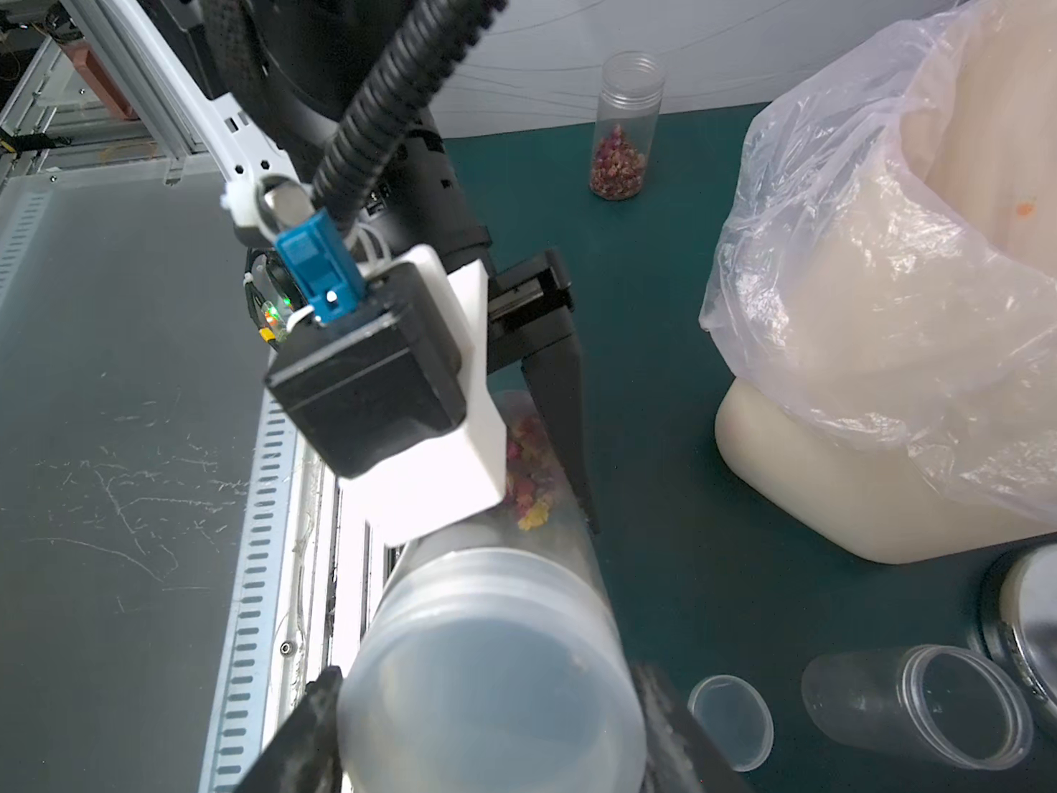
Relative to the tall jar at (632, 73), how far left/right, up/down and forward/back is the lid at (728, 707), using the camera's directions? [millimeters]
right by 27 millimetres, down by 525 millimetres, back by 139 millimetres
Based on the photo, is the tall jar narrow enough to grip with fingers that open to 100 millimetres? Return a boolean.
true
